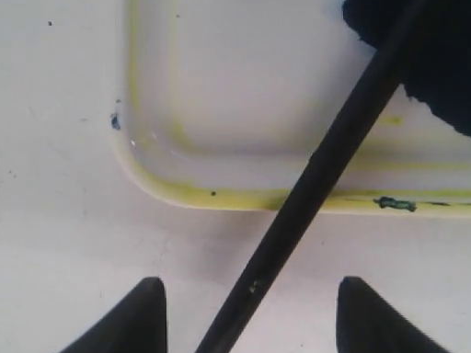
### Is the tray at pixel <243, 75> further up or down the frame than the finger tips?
In the frame, the tray at pixel <243, 75> appears further up.

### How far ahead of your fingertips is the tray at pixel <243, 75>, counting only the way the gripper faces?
0.068 meters more.

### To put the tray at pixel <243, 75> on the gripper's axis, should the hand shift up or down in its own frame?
You'd move up.

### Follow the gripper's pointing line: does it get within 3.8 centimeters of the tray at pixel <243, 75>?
no

